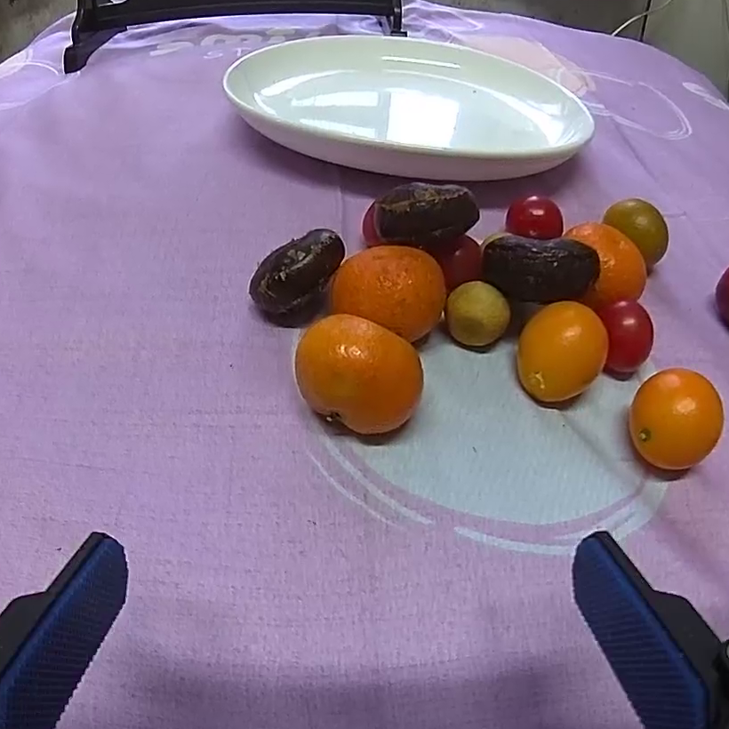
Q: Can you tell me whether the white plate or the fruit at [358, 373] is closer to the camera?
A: the fruit
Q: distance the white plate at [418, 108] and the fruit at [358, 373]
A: 28.8 centimetres
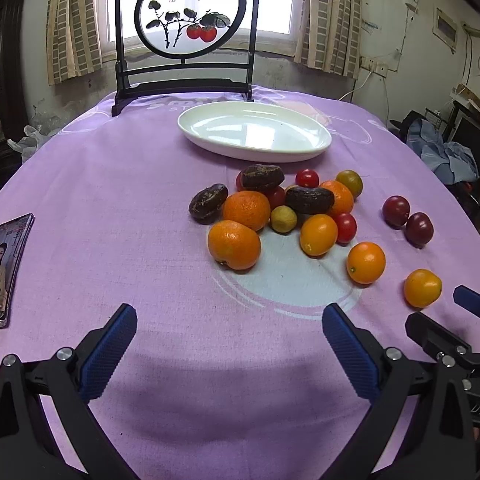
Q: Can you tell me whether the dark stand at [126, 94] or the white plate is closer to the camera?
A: the white plate
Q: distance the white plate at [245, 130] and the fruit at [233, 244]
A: 28.7 centimetres
